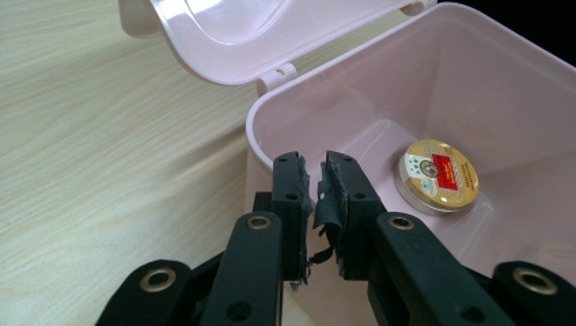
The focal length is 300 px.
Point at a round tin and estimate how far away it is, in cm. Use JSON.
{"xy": [436, 178], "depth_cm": 25.5}
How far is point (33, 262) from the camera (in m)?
0.19
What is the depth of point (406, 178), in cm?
25.5
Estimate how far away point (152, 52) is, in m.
0.32
